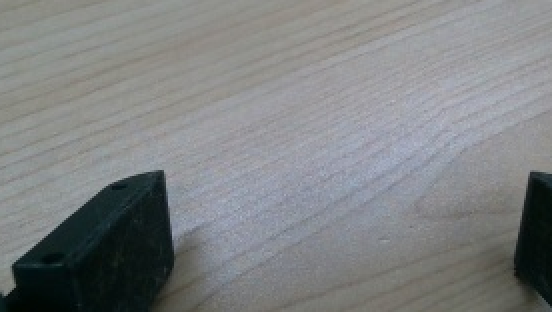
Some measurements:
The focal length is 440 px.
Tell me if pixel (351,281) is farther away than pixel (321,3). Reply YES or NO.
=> NO
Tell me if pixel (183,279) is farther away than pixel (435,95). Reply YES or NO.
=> NO
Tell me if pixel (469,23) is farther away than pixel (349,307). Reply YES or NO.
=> YES
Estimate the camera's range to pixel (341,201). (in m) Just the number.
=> 0.110
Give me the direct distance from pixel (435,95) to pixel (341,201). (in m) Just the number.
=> 0.044
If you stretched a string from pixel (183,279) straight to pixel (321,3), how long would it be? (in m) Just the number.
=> 0.098
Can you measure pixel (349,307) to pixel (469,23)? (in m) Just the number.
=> 0.099
